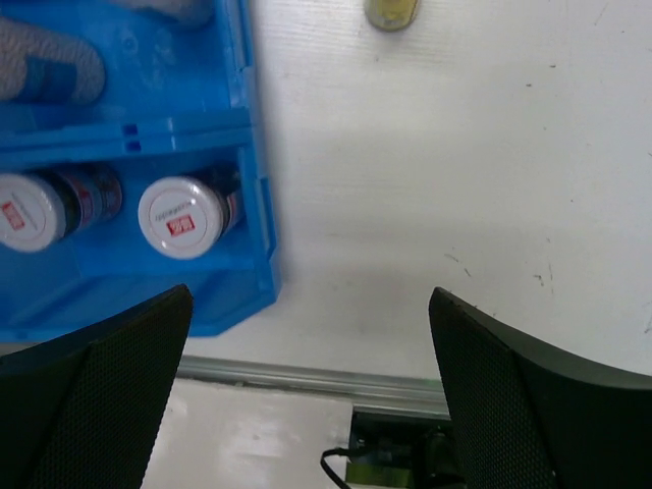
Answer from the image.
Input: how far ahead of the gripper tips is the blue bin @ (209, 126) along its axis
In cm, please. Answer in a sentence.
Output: Counting only the direction the gripper points, the blue bin @ (209, 126) is ahead of the jaw tips by 16.1 cm.
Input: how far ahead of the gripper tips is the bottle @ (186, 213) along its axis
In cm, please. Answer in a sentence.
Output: Counting only the direction the gripper points, the bottle @ (186, 213) is ahead of the jaw tips by 12.1 cm.
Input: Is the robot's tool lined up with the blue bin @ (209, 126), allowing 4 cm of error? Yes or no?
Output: no
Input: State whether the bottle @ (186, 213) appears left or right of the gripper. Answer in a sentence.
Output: The bottle @ (186, 213) is positioned to the gripper's left.
